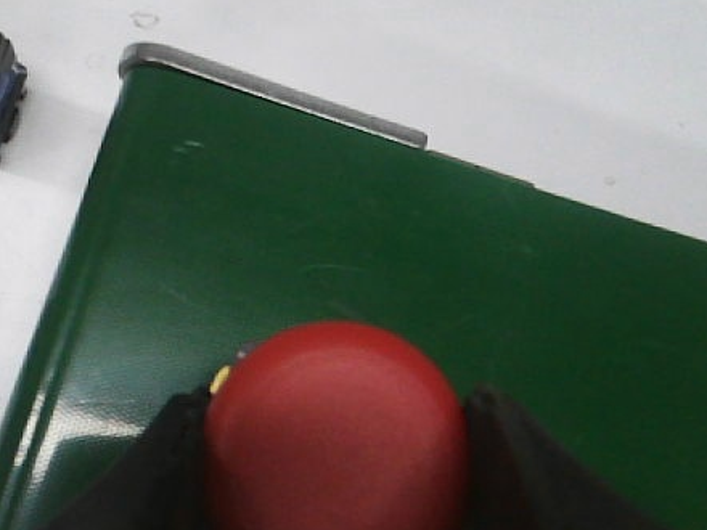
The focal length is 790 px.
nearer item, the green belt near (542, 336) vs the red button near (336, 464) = red button
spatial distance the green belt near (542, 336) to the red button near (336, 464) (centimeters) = 10.5
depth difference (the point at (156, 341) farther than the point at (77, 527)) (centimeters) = 9.9
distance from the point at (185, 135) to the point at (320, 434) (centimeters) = 10.4
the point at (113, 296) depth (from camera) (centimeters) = 18.0
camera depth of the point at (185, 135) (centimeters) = 19.3
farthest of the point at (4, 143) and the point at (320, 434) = point at (4, 143)
